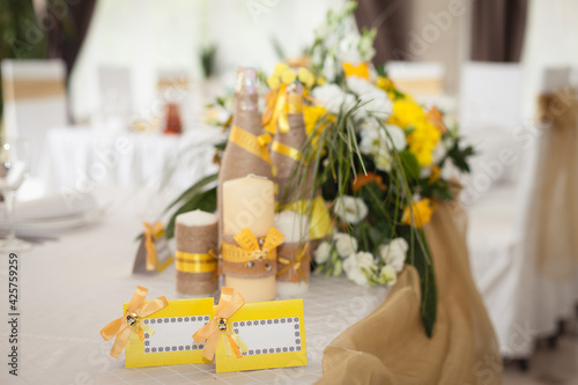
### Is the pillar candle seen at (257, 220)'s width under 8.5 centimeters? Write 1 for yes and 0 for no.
1

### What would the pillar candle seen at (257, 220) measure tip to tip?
16.0 centimeters

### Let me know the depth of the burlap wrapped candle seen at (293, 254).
113.1 centimeters

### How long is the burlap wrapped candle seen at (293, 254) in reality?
11.4 centimeters

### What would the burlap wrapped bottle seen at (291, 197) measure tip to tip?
29.2 centimeters

